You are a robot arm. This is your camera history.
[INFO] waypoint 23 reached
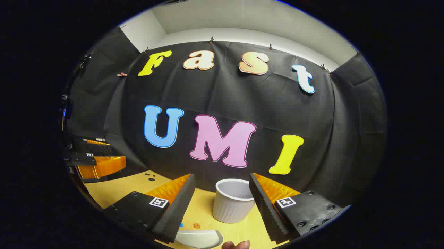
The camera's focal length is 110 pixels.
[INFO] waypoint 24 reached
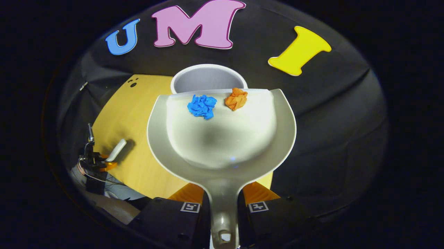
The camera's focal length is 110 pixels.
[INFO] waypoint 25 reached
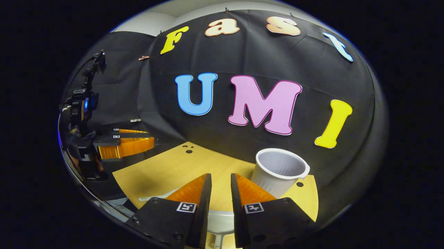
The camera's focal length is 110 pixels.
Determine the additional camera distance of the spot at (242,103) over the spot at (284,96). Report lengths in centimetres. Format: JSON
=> {"result_cm": 11.7}
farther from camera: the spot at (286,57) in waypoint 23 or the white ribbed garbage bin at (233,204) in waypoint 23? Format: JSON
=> {"result": "spot at (286,57) in waypoint 23"}
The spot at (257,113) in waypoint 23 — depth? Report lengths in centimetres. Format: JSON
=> {"result_cm": 63.0}
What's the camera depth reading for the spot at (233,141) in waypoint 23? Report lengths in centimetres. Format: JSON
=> {"result_cm": 63.9}
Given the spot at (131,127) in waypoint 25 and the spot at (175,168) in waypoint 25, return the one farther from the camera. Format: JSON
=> {"result": "spot at (131,127) in waypoint 25"}
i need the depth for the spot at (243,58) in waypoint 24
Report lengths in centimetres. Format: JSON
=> {"result_cm": 35.9}
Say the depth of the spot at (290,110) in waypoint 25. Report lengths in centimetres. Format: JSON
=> {"result_cm": 46.3}
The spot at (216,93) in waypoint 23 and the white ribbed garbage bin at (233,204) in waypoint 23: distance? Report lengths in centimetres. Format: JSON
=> {"result_cm": 66.2}
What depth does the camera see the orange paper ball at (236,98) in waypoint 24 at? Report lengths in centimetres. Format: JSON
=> {"result_cm": 16.1}
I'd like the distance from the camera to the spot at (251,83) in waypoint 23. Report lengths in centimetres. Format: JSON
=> {"result_cm": 63.7}
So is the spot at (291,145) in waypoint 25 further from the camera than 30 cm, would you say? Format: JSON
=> {"result": true}
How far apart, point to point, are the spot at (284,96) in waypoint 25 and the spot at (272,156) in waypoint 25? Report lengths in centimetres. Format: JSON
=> {"result_cm": 33.1}
